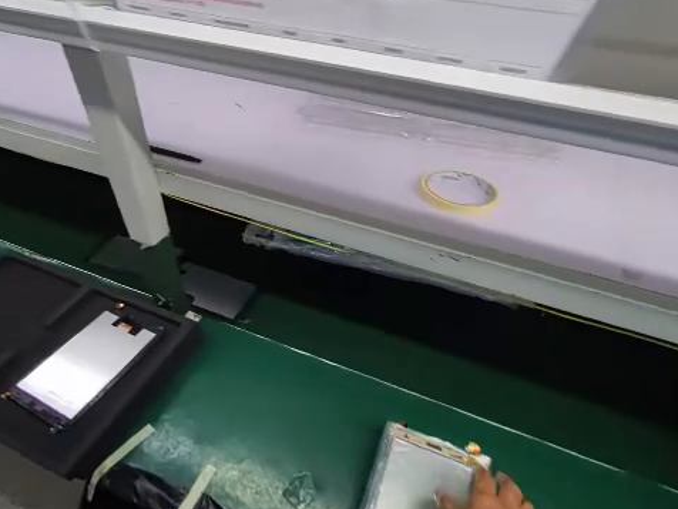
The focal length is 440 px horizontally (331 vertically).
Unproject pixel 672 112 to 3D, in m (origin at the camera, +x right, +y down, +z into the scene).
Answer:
(0.164, -0.096, 0.235)

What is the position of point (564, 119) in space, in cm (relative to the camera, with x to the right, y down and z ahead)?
(11.8, -9.7, 24.2)

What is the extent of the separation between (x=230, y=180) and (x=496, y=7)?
1.233 feet

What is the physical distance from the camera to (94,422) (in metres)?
0.65

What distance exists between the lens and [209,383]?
82.5 centimetres

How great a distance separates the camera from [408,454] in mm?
748

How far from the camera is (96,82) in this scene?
35.5cm

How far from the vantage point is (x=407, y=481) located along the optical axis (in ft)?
2.41

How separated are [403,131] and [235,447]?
0.69m

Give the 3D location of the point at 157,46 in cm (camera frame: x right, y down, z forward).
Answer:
(-12.7, -19.4, 27.0)

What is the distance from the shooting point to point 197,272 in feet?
3.23

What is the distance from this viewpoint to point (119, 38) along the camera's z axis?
268mm

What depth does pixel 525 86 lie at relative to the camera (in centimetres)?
24.0

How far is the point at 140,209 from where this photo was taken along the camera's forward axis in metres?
0.54

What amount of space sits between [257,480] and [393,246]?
52.9 centimetres

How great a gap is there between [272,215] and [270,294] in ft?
1.61
